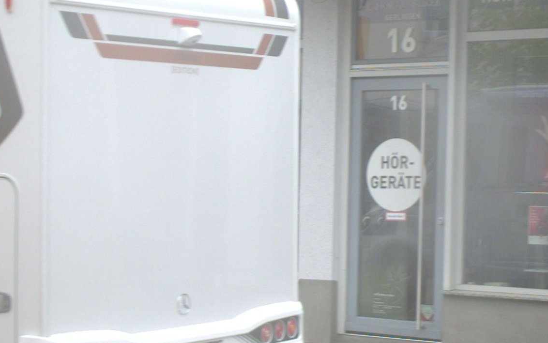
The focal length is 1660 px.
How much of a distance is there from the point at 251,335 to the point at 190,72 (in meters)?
1.37

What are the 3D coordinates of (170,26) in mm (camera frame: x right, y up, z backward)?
(-480, 666, -7718)

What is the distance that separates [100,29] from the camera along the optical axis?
728 cm

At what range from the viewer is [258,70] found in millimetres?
8383

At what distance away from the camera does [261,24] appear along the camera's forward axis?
838 cm

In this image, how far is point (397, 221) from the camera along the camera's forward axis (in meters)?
14.6

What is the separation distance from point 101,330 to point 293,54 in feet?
6.62

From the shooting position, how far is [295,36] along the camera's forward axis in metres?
8.65

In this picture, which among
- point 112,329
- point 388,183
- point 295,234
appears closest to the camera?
point 112,329

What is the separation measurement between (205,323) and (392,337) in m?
6.02

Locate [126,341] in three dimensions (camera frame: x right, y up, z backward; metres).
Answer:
(-0.67, -0.76, -7.44)

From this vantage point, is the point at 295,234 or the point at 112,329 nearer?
the point at 112,329

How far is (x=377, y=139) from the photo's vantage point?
45.7 ft

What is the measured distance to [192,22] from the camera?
790 cm

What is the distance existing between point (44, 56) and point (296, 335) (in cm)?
211

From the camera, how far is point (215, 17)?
26.3 feet

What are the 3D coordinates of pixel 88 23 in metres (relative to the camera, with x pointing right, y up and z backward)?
(-0.81, 0.64, -7.29)

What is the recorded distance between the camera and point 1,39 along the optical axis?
7594 mm

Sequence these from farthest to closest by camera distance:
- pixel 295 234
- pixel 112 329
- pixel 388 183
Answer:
pixel 388 183
pixel 295 234
pixel 112 329

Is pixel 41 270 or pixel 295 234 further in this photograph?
pixel 295 234

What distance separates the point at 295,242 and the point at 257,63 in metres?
0.98

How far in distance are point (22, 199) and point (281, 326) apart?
5.47 ft
